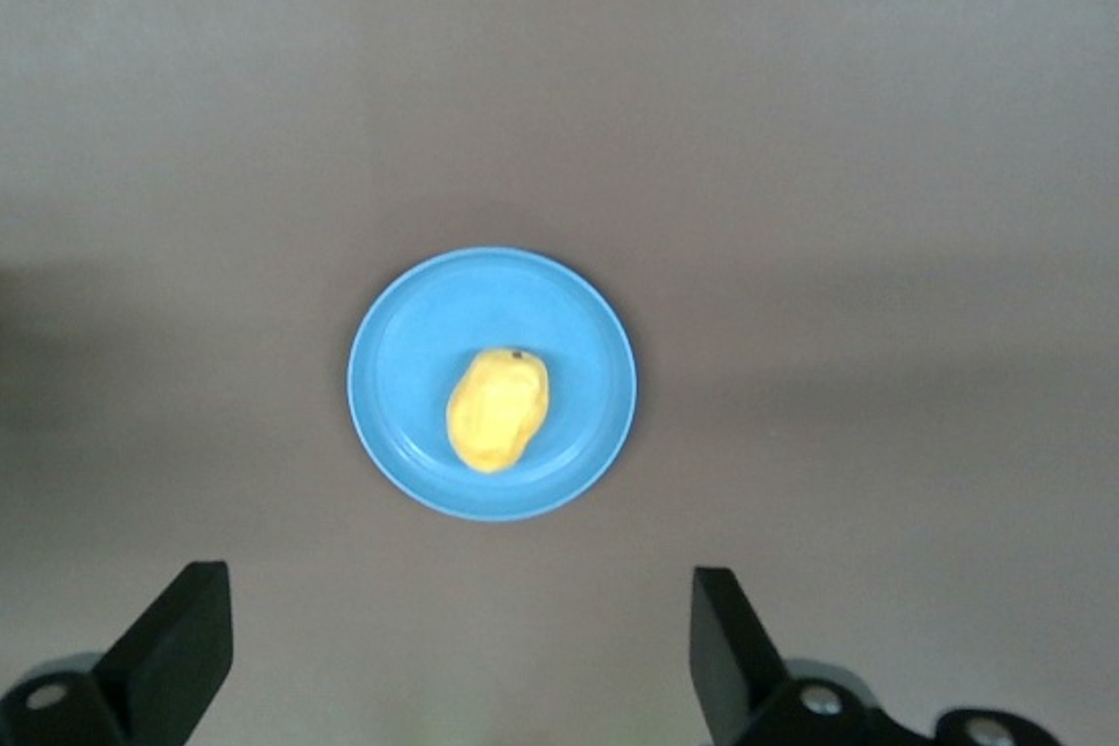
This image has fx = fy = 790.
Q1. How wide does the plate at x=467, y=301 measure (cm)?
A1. 20.1cm, roughly.

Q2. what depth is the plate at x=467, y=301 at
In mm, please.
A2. 541mm or so.

